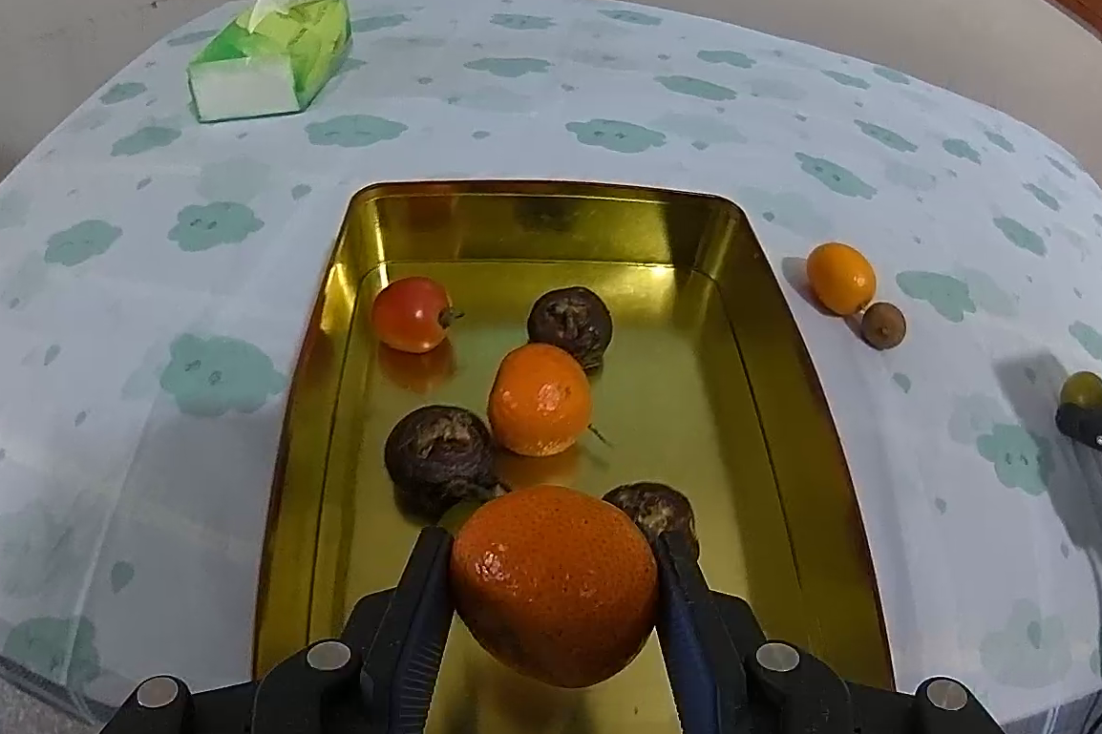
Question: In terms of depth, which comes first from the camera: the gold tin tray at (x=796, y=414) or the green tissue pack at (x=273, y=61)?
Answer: the gold tin tray

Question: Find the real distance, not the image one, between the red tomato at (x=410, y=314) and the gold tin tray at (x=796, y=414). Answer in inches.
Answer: approx. 6.0 in

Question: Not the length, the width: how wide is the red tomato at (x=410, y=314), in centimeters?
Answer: approx. 3.2 cm

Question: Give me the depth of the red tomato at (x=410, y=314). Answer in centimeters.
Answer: approx. 22.7 cm

